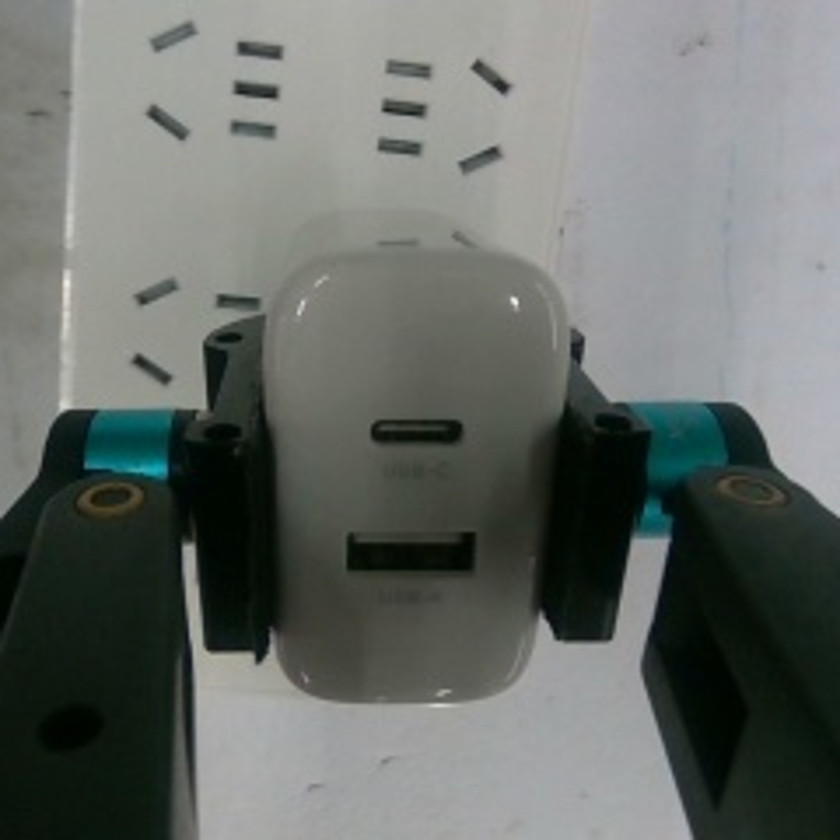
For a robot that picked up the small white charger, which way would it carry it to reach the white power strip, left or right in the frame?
left
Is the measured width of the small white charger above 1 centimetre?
yes
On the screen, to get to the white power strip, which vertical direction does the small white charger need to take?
up
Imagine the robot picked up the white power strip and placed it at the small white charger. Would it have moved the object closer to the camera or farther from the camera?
closer
